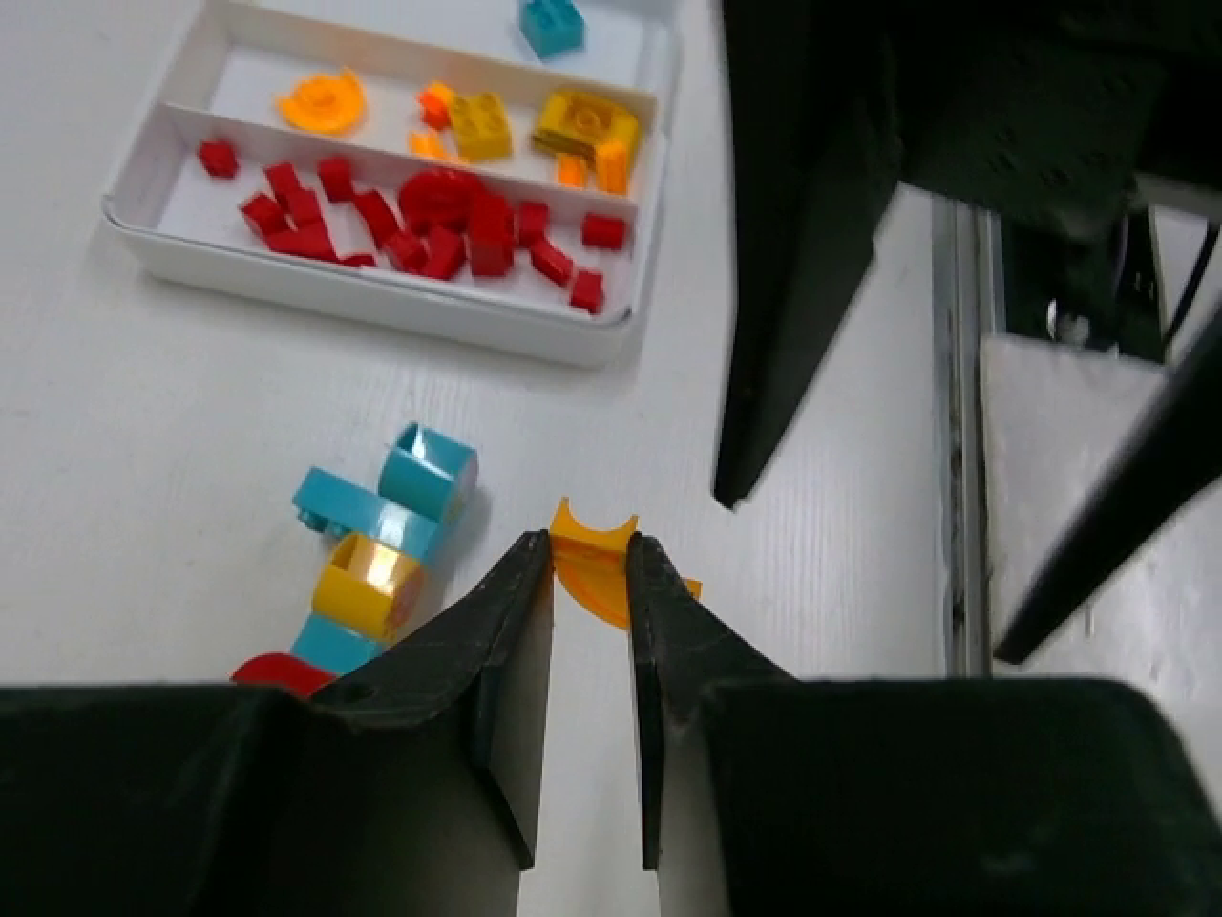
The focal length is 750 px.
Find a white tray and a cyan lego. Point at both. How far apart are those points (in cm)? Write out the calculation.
White tray: pixel (243, 52), depth ~ 44.6 cm
Cyan lego: pixel (562, 37), depth ~ 46.6 cm
Gap across the image ~ 19.2 cm
Depth gap = 46.6 - 44.6 = 2.0 cm
Distance = sqrt(gap across the image**2 + depth gap**2) = sqrt(19.2**2 + 2.0**2) = 19.3 cm
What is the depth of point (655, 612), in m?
0.100
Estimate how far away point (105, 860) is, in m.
0.030
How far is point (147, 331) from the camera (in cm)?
39.1
